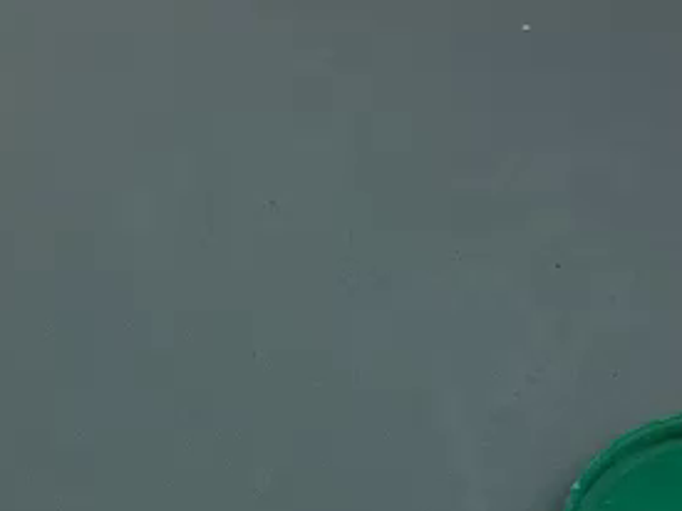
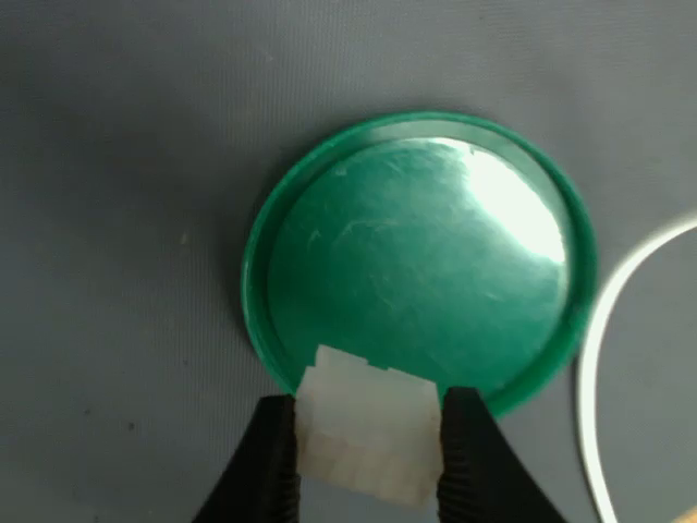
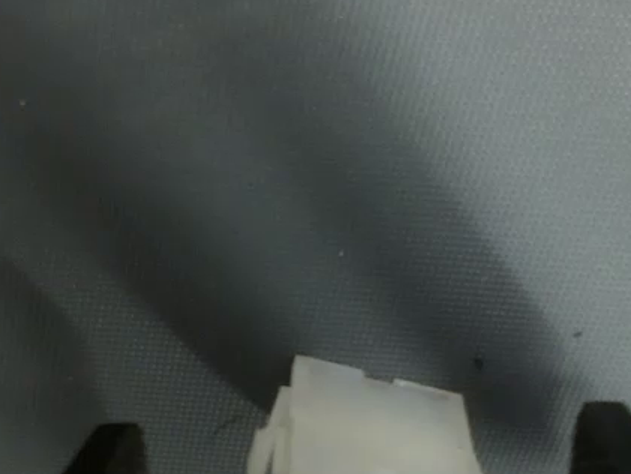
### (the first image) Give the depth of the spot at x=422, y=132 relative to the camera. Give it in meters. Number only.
0.412

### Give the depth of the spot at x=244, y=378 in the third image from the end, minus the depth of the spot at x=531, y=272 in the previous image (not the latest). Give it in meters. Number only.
0.175

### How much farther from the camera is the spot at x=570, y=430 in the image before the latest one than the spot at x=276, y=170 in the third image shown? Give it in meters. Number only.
0.072

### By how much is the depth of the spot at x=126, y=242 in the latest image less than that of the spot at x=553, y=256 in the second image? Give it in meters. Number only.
0.046

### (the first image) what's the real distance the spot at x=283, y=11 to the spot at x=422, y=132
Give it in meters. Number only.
0.068

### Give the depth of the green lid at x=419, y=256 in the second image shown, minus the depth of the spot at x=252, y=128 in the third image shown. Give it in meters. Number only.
0.053

